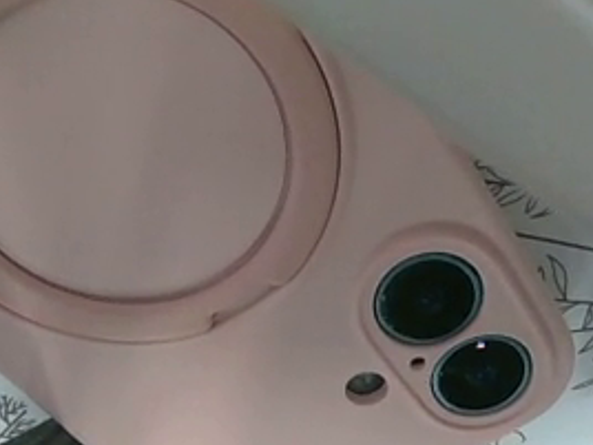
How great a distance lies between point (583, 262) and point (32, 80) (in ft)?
0.29

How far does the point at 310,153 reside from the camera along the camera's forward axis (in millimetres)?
114

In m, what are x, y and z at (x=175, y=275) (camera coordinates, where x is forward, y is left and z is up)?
(0.121, 0.017, -0.008)

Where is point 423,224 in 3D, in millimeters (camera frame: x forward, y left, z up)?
(120, -18, 0)

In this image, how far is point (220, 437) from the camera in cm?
13.5

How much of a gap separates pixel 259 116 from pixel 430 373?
4.9 cm

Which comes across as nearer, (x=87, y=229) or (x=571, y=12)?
(x=571, y=12)

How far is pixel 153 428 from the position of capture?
0.13 metres

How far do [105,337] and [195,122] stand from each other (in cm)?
3.5

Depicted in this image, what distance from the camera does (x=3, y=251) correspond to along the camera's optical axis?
11.7 cm

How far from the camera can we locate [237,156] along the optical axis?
0.373 ft

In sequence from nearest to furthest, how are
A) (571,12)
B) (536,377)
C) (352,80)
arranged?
(571,12), (352,80), (536,377)

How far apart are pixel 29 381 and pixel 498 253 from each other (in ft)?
0.23

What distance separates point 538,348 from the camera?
0.13m

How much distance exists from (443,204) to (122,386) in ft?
0.18

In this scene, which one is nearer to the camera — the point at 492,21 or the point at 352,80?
the point at 492,21

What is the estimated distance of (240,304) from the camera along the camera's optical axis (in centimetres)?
12.4

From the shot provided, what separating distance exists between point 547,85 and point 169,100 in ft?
0.25

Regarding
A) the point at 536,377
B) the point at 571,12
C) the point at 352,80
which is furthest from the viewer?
the point at 536,377

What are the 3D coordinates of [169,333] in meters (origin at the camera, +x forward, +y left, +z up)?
(0.125, 0.018, -0.016)

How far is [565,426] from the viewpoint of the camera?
0.16m

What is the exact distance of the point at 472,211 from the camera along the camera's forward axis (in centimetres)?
12.0
